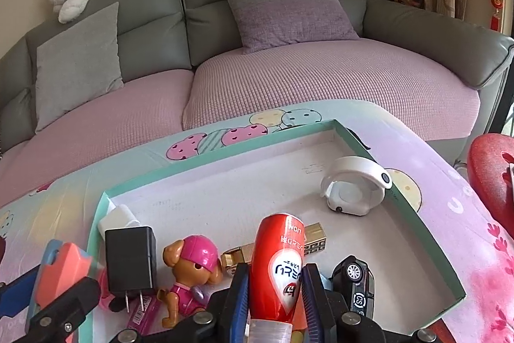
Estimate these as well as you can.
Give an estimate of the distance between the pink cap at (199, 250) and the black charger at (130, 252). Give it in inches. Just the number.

2.2

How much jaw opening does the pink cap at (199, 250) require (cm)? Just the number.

2.8

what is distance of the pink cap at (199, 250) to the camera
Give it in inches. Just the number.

6.9

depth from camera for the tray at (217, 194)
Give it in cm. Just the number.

25.9

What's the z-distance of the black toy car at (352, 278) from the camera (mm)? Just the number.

150

